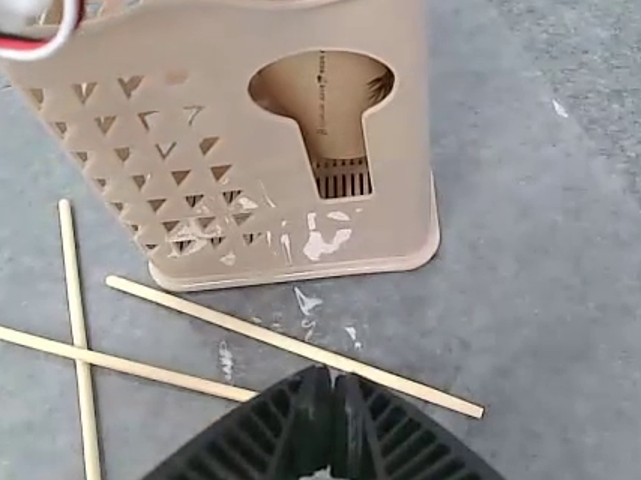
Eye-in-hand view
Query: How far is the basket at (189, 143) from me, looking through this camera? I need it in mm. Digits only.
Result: 256
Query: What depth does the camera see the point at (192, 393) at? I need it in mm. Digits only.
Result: 312
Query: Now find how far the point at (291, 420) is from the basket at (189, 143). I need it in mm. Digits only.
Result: 161
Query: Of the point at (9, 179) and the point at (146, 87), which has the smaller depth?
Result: point at (146, 87)
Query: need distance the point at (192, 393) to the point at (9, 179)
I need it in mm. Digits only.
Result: 191
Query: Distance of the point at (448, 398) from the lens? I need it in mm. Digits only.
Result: 282
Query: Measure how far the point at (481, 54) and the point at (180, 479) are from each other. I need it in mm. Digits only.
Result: 360
